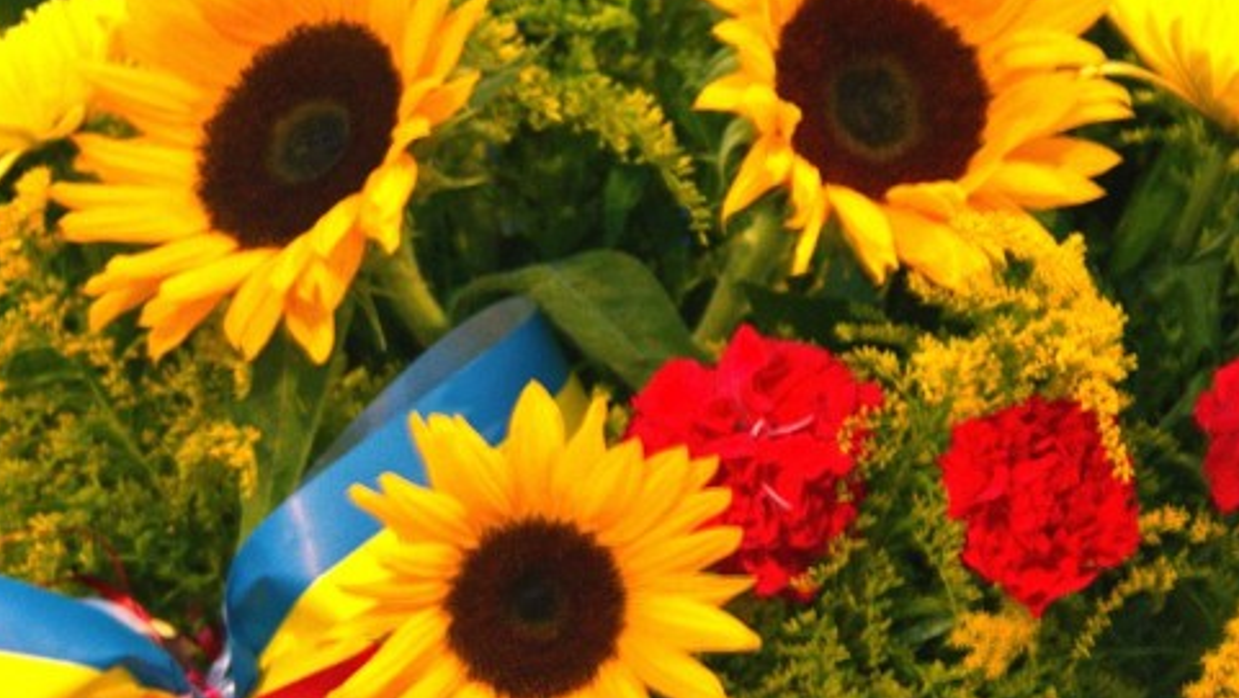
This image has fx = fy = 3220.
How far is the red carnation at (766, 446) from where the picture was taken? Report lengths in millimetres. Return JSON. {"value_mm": 794}
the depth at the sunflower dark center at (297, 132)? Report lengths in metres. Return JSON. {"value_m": 0.840}
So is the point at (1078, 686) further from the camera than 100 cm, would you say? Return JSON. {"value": false}
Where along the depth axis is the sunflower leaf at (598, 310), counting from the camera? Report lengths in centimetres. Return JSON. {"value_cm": 87.3}
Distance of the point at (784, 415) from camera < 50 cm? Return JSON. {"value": false}
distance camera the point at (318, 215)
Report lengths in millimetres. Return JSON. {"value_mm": 823}
